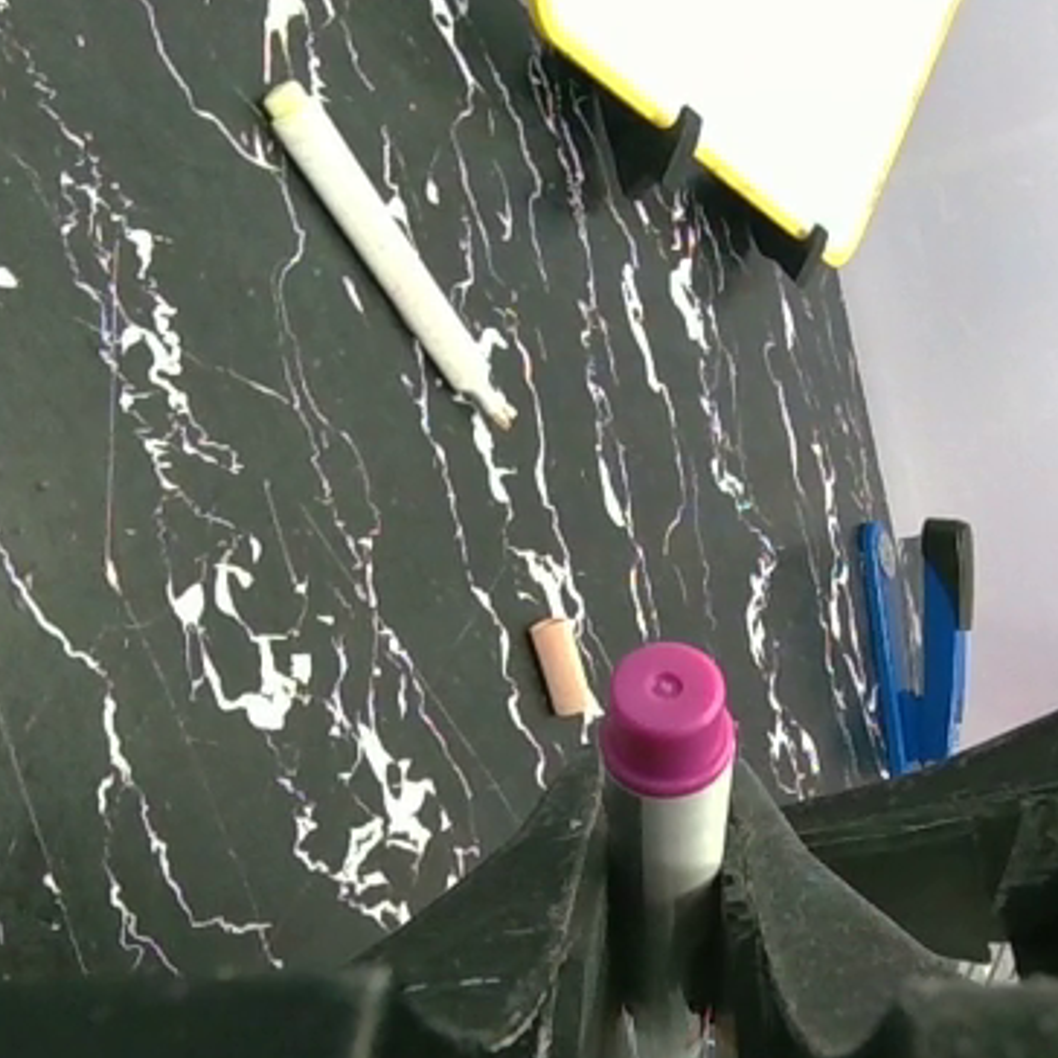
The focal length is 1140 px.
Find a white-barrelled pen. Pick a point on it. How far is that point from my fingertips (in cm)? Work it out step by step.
Where the fingertips would meet: pixel (668, 783), depth ≈ 14.9 cm
White-barrelled pen: pixel (300, 120), depth ≈ 29.0 cm
Ahead = object depth - fingertip depth = 29.0 - 14.9 = 14.1 cm
Right of the fingertips ≈ -9.6 cm
Down from the fingertips ≈ -15.2 cm
Total distance = √(ahead² + right² + down²) = √(14.1² + (-9.6)² + (-15.2)²) = 22.8 cm
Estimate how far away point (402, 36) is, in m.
0.348
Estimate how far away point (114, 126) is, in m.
0.251
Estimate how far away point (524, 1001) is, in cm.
7.1
